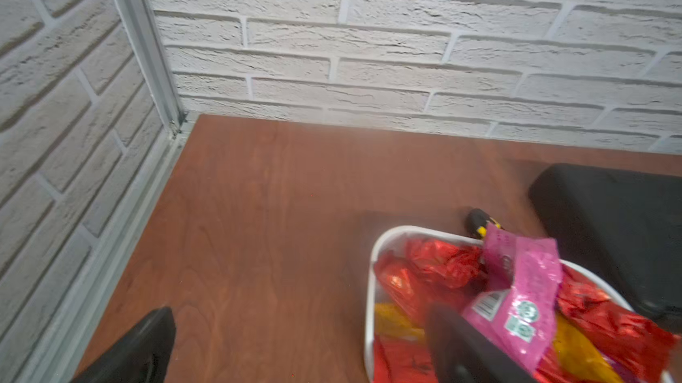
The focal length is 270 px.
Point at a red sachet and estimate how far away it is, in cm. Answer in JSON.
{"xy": [622, 332], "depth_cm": 22.0}
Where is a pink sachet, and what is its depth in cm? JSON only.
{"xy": [512, 313], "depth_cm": 21.7}
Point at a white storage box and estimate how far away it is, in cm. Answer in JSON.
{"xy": [393, 239], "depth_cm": 30.5}
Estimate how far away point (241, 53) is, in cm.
46.4
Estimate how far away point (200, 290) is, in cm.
32.3
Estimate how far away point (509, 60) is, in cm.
43.7
